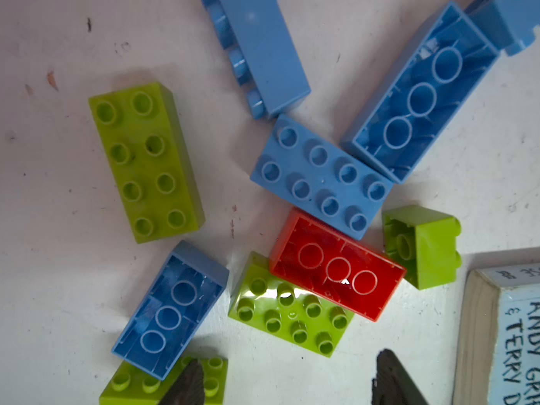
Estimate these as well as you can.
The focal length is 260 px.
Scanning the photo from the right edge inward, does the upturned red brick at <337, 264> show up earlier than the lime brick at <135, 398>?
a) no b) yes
b
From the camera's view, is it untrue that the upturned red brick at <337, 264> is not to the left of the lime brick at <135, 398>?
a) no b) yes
a
